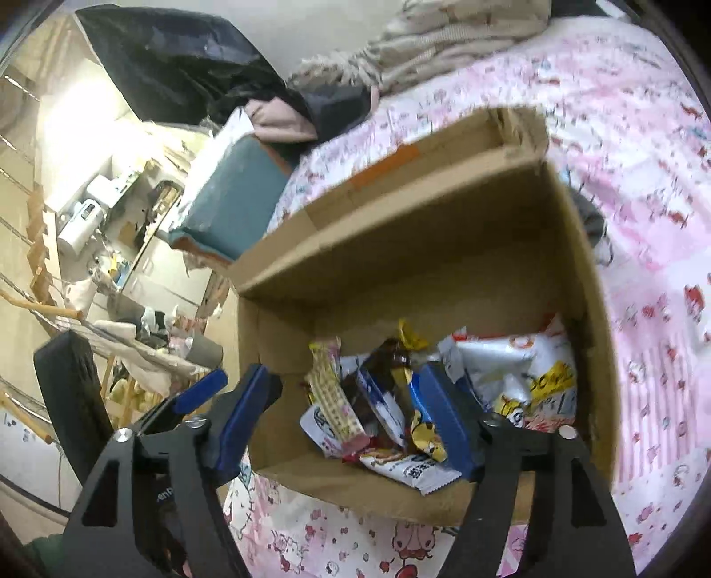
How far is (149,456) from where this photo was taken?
0.185 feet

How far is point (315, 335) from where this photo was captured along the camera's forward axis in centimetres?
31.9

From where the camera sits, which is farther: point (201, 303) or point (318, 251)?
point (201, 303)

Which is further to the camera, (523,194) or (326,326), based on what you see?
(326,326)

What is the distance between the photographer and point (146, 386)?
1.165 meters

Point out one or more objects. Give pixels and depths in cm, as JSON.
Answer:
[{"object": "white-and-yellow chip bag", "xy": [525, 378], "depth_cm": 12.6}, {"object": "open cardboard box", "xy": [400, 266], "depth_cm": 22.9}, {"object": "checked beige wafer pack", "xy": [333, 400], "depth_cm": 24.1}, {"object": "blue-and-white pack", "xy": [382, 409], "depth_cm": 20.7}]

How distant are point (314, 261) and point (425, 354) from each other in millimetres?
123

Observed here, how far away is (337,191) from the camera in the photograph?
0.348m

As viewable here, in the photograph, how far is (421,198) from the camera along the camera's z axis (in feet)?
0.476

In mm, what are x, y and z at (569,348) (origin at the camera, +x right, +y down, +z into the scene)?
(138, 32, 123)

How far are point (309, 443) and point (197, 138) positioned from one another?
3.600 metres

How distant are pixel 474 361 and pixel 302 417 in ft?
0.628

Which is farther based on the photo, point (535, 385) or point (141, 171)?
point (141, 171)

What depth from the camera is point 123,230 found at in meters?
2.212

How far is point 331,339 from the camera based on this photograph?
0.302 meters

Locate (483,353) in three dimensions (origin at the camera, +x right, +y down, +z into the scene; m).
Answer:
(0.078, 0.032, 0.138)

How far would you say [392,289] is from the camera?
0.864ft

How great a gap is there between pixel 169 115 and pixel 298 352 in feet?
4.444
